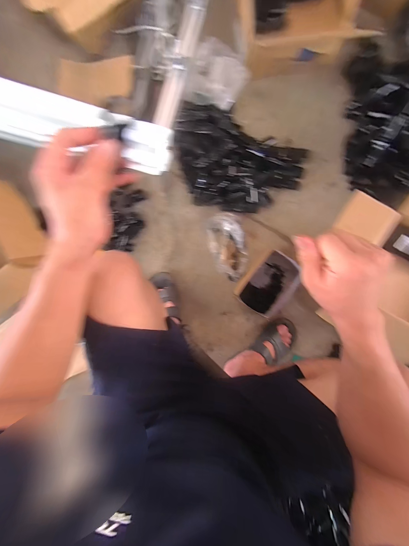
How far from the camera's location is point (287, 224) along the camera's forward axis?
0.73m

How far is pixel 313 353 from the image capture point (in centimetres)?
68.8

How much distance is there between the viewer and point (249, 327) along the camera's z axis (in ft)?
2.50

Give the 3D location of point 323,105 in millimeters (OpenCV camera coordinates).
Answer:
(430, -607, 773)

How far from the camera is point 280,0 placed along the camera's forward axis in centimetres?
66.3

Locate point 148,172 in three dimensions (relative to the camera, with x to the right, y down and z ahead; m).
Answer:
(-0.150, -0.267, 0.568)

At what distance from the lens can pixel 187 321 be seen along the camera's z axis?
74.7 cm

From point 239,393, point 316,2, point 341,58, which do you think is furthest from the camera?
point 341,58

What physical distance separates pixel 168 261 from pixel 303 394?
0.55 m

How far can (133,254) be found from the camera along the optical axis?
2.475 ft

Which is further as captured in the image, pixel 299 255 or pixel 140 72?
pixel 140 72

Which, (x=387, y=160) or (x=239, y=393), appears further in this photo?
(x=387, y=160)

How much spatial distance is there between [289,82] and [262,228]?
0.54 metres

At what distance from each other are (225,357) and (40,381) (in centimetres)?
57.4

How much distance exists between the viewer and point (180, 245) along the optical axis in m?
0.77

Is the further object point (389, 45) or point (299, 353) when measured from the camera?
point (389, 45)

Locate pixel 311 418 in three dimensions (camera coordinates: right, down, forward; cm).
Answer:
(22.2, 30.0, 44.2)

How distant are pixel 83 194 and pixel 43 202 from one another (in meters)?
0.05

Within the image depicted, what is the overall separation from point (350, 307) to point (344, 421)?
7.79 inches

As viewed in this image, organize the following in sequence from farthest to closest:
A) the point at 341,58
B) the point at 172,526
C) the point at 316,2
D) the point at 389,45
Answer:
the point at 389,45
the point at 341,58
the point at 316,2
the point at 172,526

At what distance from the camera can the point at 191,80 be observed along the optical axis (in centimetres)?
70.8

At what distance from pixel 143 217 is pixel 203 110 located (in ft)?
1.40

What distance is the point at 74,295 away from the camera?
0.31m
